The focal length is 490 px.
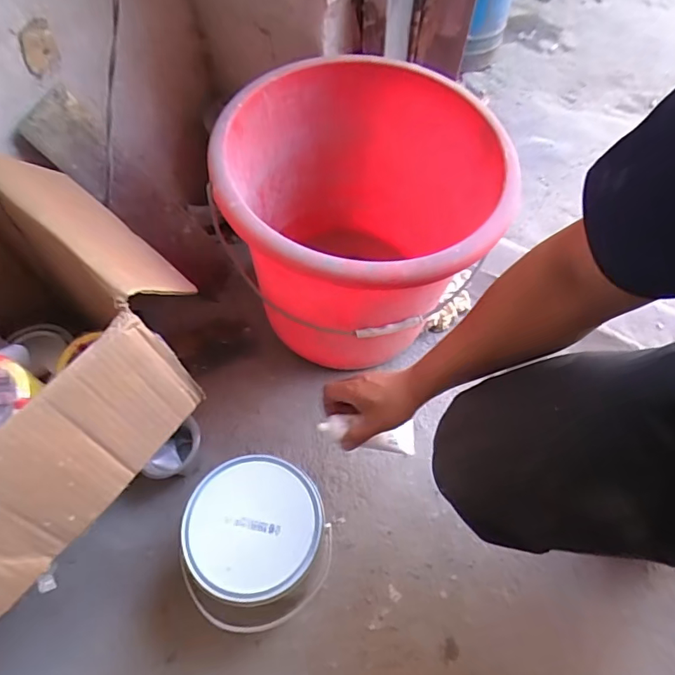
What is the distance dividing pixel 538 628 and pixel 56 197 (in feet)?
2.546

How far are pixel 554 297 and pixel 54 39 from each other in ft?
2.125

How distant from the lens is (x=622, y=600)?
0.647 meters

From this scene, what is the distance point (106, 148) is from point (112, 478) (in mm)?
446

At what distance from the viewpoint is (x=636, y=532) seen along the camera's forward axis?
41.4cm

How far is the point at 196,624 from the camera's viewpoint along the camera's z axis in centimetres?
62.3

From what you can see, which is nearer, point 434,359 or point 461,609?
point 434,359

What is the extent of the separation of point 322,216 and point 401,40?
0.291 metres

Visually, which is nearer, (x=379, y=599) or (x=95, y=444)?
(x=95, y=444)

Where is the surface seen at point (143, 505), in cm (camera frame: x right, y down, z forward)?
(-27.6, 23.9, 69.9)

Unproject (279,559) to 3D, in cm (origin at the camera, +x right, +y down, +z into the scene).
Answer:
(-6.2, 23.8, 52.4)

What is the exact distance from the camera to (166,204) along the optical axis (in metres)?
0.791

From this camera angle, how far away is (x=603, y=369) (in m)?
0.446

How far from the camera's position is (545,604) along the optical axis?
644 millimetres

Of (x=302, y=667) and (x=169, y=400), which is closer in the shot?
(x=169, y=400)

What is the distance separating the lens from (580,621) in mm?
635

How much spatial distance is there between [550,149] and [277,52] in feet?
2.797

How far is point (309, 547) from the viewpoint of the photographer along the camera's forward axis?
0.532 meters

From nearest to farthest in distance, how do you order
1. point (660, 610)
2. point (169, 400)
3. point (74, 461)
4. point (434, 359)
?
1. point (74, 461)
2. point (169, 400)
3. point (434, 359)
4. point (660, 610)

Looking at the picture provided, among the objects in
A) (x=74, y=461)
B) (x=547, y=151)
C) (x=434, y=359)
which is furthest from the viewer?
(x=547, y=151)

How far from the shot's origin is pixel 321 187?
0.812m

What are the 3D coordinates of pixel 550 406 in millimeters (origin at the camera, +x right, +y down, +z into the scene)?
(192, 62, 440)

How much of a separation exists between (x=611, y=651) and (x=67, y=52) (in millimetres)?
1019
